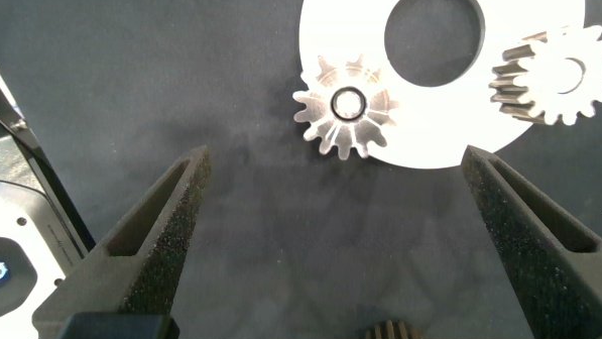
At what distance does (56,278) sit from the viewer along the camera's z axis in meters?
0.28

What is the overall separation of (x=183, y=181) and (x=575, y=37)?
6.36 inches

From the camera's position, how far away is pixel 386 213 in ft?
0.64

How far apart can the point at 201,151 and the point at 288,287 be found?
13.0 cm

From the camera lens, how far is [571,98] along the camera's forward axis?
5.40 inches

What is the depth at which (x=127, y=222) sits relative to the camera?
8.6cm

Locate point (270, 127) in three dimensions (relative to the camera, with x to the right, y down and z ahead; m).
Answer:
(-0.017, -0.024, 0.190)

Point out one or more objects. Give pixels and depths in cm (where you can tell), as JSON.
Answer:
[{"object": "white disc", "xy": [402, 130]}, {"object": "smaller gear", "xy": [570, 75], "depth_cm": 13.6}, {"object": "white round plate", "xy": [422, 100], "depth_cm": 17.2}]

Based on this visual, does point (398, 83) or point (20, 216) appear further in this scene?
point (20, 216)

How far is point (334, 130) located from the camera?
14.8 centimetres

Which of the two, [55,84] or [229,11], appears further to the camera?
[55,84]

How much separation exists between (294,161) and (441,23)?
4.20 inches

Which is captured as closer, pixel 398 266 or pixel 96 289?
pixel 96 289

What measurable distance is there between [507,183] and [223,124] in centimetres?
14.7

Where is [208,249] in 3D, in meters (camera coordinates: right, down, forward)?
(-0.060, 0.052, 0.214)

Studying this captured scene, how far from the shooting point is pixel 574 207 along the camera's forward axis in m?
0.18

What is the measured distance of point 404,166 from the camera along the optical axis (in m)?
0.19

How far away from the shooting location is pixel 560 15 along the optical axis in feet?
0.50
